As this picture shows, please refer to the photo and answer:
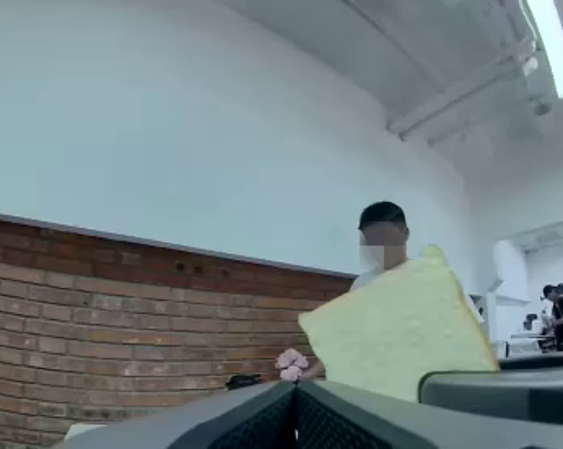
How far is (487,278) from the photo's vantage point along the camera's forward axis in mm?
2427

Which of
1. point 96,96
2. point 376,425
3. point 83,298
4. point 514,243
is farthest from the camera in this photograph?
point 514,243

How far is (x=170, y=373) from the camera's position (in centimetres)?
77.5

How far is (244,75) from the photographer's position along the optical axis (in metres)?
1.27

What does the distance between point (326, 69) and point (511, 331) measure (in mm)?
4125

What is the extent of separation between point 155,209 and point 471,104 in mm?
3039

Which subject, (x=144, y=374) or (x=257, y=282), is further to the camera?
(x=257, y=282)

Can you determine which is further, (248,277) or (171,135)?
(248,277)

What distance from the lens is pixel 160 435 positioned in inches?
2.14

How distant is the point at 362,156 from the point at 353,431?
173.3 centimetres

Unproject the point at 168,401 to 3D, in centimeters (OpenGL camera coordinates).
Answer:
(-43.9, -64.1, -73.0)

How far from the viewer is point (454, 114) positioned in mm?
2283

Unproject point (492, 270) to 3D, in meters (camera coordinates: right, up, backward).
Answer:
(2.630, -0.483, -2.432)

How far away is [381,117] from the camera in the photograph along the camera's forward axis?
202.4 cm

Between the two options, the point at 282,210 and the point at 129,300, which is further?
the point at 282,210

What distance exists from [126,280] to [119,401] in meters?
0.44

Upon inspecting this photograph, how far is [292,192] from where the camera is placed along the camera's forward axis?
1182mm

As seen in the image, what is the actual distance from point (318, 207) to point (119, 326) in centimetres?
101.5

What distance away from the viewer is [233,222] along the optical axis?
970 mm

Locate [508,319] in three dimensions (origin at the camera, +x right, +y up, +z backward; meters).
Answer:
(3.300, -1.249, -2.559)

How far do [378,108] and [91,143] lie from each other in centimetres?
211.2

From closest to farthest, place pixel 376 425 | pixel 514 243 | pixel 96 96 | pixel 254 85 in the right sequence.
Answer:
pixel 376 425 → pixel 96 96 → pixel 254 85 → pixel 514 243

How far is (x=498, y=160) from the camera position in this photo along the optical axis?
279.0cm
